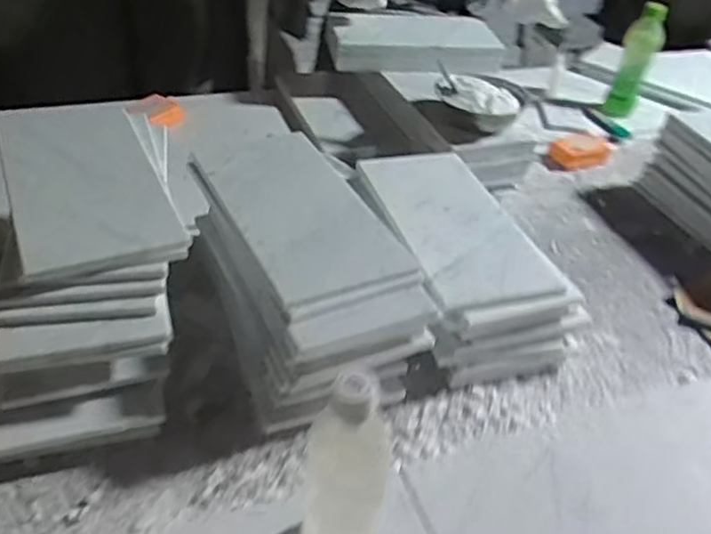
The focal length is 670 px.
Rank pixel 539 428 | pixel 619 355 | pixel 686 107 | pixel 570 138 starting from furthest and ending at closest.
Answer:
pixel 686 107 → pixel 570 138 → pixel 619 355 → pixel 539 428

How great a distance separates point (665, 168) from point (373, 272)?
65.8cm

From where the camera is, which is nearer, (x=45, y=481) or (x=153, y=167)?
(x=45, y=481)

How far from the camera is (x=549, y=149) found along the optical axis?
3.824 ft

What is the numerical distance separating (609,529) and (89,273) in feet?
1.774

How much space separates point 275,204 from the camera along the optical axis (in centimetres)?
72.9

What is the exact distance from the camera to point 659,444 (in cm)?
70.6

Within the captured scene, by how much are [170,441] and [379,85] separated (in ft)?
2.430

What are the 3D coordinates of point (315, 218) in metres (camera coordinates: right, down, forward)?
(-0.043, -0.053, 0.722)

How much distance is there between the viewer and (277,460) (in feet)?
2.137

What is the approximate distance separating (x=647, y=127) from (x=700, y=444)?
0.814m

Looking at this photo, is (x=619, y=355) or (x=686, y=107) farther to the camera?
(x=686, y=107)

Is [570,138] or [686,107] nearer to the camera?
[570,138]

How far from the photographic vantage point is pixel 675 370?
78.9 cm

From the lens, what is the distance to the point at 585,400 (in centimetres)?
74.6

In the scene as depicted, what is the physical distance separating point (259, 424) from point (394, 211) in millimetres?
301

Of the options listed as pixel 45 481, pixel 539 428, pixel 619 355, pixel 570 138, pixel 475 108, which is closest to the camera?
pixel 45 481

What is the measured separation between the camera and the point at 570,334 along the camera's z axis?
76.3cm

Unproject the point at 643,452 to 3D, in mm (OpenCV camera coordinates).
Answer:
(302, 194, 697)

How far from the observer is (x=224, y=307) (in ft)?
2.482

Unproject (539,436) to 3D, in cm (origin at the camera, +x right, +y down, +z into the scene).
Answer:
(19.5, 17.9, 70.4)

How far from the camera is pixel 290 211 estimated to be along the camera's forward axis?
72.0 centimetres

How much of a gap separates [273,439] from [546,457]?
280mm
